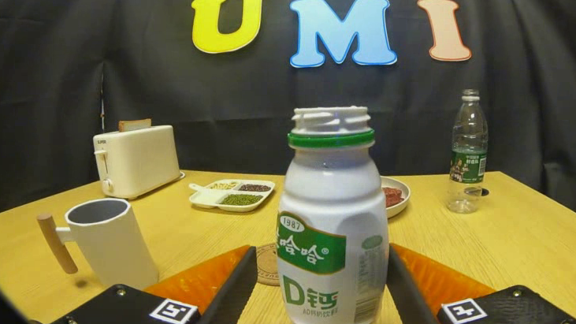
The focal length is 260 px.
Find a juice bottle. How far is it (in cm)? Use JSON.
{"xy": [332, 232], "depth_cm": 9.5}
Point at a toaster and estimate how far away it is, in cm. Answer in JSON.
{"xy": [136, 160], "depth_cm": 45.8}
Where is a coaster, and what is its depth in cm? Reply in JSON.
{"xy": [268, 262], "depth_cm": 25.4}
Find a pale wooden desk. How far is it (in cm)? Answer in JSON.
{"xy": [522, 242], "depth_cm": 24.2}
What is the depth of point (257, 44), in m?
0.777
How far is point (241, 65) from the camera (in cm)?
78.7
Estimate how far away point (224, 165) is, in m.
0.823
